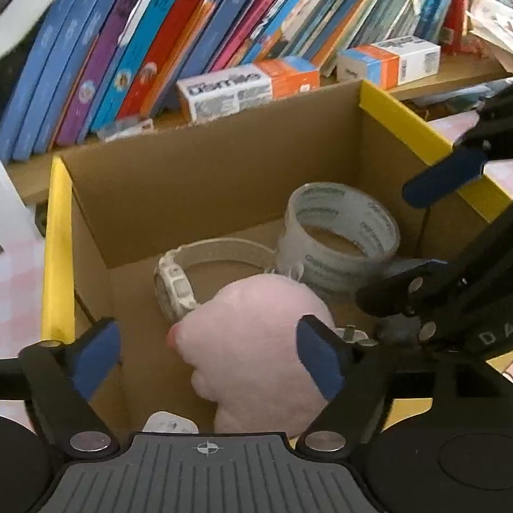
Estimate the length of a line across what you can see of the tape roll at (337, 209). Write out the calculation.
Actual size ~ 7.3 cm
Opposite edges: (286, 211), (383, 269)
Size in the image = sqrt((383 - 286)**2 + (269 - 211)**2) = 113 px
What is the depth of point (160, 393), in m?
0.25
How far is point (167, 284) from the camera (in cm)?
25.5
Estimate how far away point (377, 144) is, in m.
0.28
